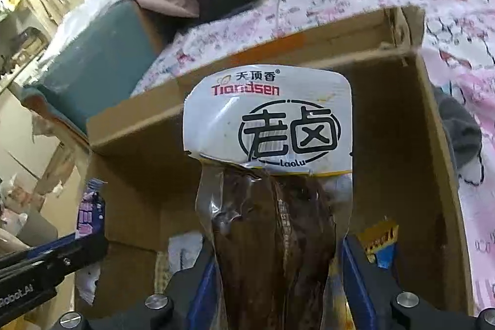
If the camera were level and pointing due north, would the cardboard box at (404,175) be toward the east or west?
east
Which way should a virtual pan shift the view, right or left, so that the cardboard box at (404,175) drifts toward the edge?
left
